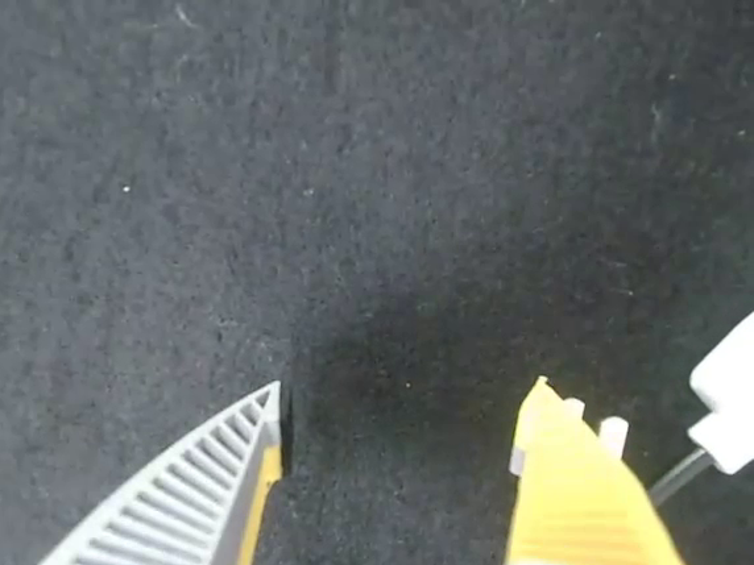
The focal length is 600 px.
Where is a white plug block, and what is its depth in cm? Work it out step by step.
Location: (723, 378)
Endpoints: (721, 343), (721, 469)
Apparent size = 469 - 343 = 126 px
Physical size ≈ 2.7 cm
Depth = focal length × physical size / apparent size = 600 × 2.7 / 126 = 12.9 cm
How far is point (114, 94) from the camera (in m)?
0.127
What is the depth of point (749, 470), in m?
0.135
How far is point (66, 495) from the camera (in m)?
0.145
